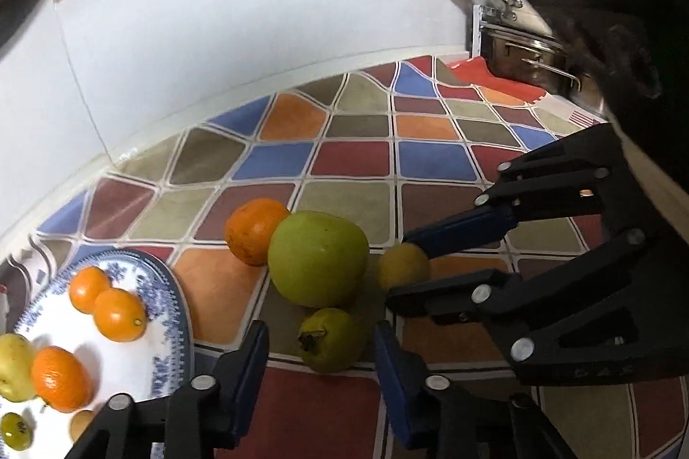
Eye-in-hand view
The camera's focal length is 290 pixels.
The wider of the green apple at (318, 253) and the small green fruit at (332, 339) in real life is the green apple.
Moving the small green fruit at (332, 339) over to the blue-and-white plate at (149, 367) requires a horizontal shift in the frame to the left.
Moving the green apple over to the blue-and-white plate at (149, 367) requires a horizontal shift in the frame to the left.
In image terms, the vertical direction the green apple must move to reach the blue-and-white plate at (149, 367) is down.
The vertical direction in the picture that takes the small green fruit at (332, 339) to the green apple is up.
